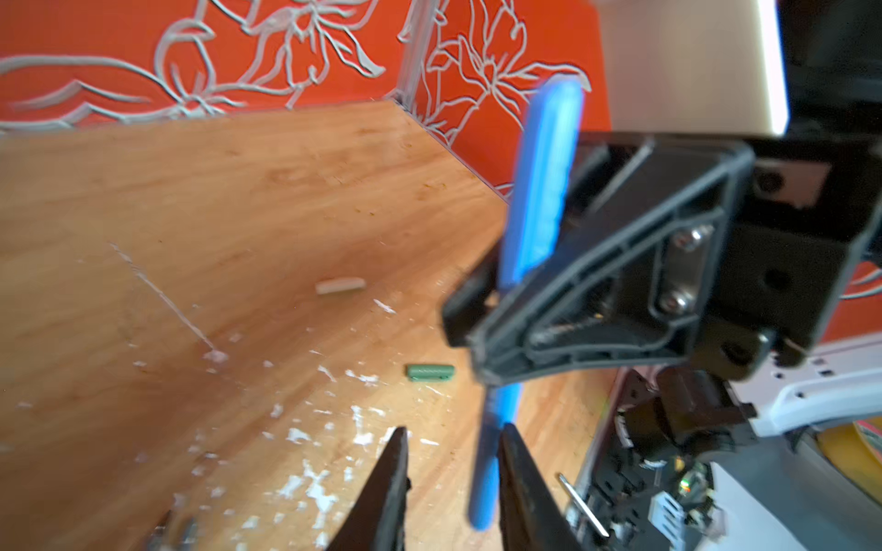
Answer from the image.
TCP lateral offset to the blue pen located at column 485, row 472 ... right: 13 mm
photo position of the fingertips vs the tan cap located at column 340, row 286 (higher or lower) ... lower
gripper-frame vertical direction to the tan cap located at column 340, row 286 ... down
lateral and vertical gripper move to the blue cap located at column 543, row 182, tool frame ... right: 24 mm, then up: 71 mm
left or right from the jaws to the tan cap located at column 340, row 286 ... left
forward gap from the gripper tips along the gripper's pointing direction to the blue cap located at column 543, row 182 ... 12 mm
